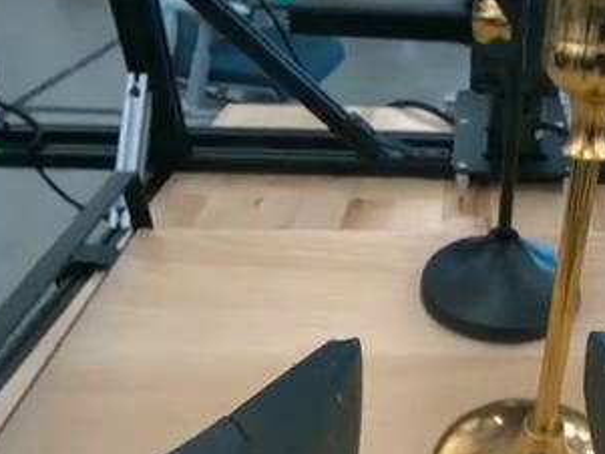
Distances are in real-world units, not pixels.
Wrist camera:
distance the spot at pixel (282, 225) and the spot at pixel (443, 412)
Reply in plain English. Roughly 398 mm in a straight line.
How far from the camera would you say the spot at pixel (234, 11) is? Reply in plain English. It's about 625 mm away.
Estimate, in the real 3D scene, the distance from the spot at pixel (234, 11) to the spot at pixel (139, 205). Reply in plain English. Estimated: 342 mm.
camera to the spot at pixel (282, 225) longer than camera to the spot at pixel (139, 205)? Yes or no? Yes
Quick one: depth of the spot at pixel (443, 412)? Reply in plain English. 226 mm from the camera.
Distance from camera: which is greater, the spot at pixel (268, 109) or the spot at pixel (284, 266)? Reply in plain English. The spot at pixel (268, 109) is farther.
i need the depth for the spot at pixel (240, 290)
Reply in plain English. It's 301 mm away.
